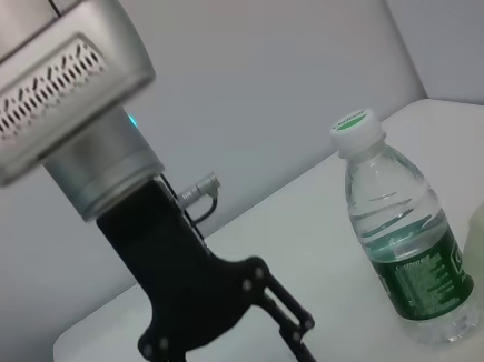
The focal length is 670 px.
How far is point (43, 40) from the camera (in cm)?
31.3
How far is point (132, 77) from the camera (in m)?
0.322
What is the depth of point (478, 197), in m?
0.631
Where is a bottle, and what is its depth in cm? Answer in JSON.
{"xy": [398, 221], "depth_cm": 44.5}
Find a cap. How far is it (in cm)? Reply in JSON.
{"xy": [356, 132], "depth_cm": 42.5}
